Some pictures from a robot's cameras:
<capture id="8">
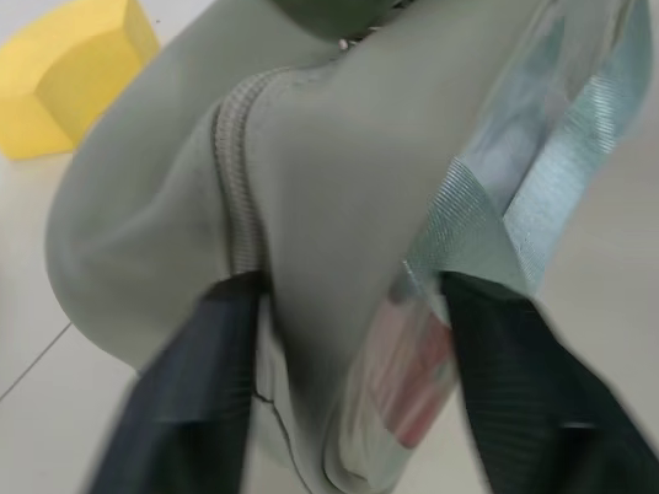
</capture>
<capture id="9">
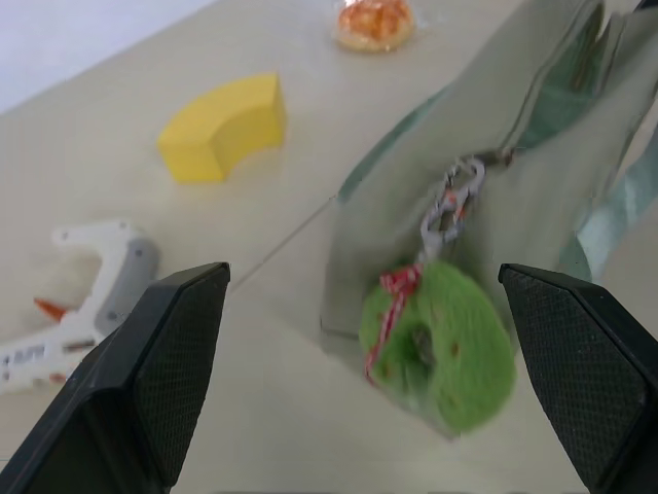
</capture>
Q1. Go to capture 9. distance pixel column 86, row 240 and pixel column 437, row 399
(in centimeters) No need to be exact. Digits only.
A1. 30

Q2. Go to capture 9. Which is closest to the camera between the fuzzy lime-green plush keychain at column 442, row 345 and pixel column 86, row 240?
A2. fuzzy lime-green plush keychain at column 442, row 345

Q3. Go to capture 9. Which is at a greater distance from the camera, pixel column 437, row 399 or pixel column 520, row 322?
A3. pixel column 437, row 399

